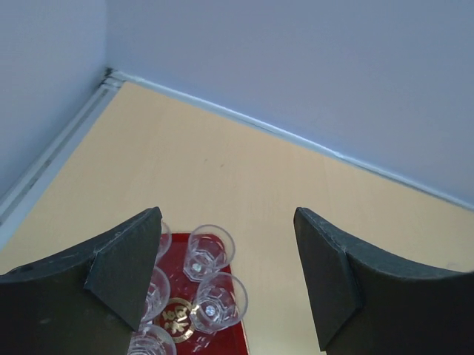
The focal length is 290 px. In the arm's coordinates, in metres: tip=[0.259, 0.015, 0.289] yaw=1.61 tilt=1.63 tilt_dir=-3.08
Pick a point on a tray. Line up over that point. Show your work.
Tray: at (226, 342)
Spot straight below the gripper: (152, 342)
Gap right in the picture ≈ 0.093 m
Gap up in the picture ≈ 0.009 m
Picture right, in the arm's axes = (cos(yaw), sin(yaw)) = (cos(1.61), sin(1.61)) = (-0.039, 0.999)
Picture up, in the arm's axes = (-sin(yaw), cos(yaw)) = (-0.999, -0.039)
Move = gap right × picture right + gap up × picture up = 0.093 × (-0.039, 0.999) + 0.009 × (-0.999, -0.039) = (-0.013, 0.093) m
New position = tip + move = (0.259, 0.015) + (-0.013, 0.093) = (0.246, 0.108) m
Length of the move = √((-0.013)² + 0.093²) = 0.094 m
Lined up already (within 0.02 m)? 0.094 ≥ 0.02, so no
